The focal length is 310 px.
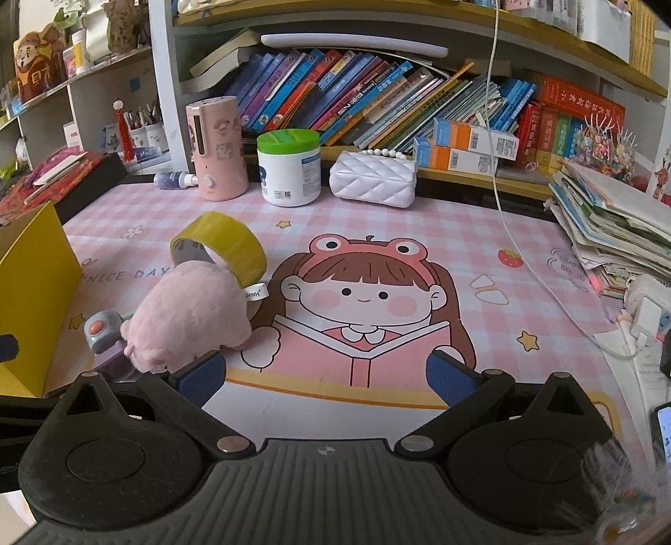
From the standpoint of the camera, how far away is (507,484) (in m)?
0.039

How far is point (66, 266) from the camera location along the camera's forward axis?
30.1 centimetres

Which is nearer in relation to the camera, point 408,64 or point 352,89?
point 408,64

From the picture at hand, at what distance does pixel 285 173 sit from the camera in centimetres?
41.1

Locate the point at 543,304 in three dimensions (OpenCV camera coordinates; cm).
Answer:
(24.9, 3.0, 29.0)

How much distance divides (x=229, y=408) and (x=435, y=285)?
236 millimetres

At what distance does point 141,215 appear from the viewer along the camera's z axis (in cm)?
46.2

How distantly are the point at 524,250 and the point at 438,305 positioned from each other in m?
0.188

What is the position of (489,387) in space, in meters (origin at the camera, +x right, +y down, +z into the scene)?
(0.047, 0.031, 0.076)

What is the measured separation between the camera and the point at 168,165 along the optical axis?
0.646 meters

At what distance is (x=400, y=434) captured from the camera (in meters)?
0.200

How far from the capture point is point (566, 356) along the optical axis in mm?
235

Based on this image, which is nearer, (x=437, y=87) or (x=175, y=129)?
(x=437, y=87)

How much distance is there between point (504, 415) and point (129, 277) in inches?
15.69

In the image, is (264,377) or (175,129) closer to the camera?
(264,377)

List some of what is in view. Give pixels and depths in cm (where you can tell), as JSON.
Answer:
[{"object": "yellow tape roll", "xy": [222, 243], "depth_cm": 25.7}, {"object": "pink plush pig", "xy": [189, 310], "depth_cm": 21.0}, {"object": "cable", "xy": [521, 253]}, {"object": "orange button", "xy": [96, 327], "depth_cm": 21.0}, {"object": "yellow cardboard box", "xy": [29, 302]}, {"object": "charger", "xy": [646, 310]}]

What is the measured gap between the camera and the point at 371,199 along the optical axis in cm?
43.6

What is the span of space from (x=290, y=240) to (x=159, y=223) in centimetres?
22.1
